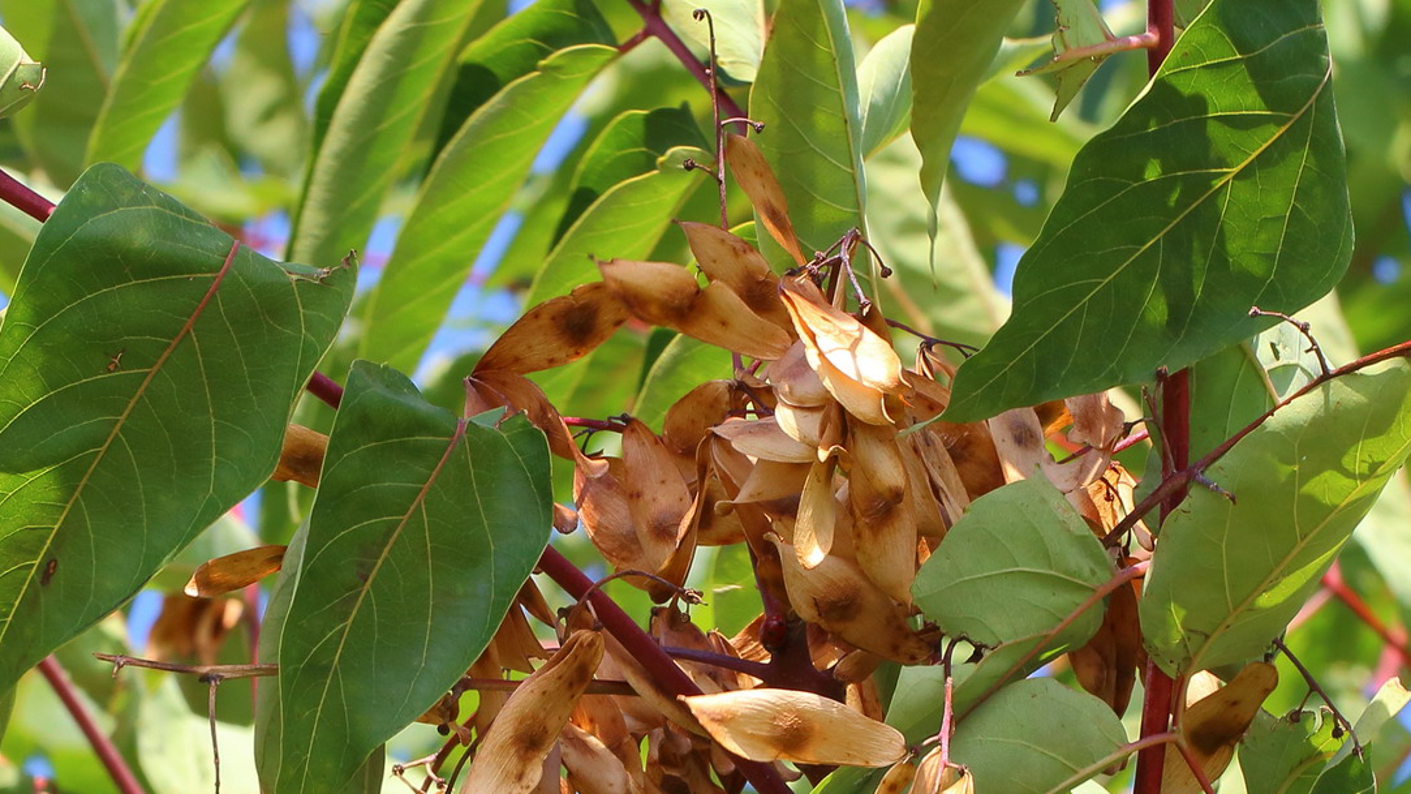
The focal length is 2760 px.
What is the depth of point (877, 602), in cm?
47.7
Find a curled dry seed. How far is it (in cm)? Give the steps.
Position in the image: (795, 729)
Endpoints: (684, 703), (906, 749)
Span in the image = √((906 − 684)² + (749 − 703)²) = 227 px
True span ≈ 3.7 cm
Distance = focal length × true span ÷ span in the image = 2760 × 3.7 ÷ 227 = 45.0 cm
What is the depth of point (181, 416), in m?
0.48
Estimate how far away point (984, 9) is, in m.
0.50
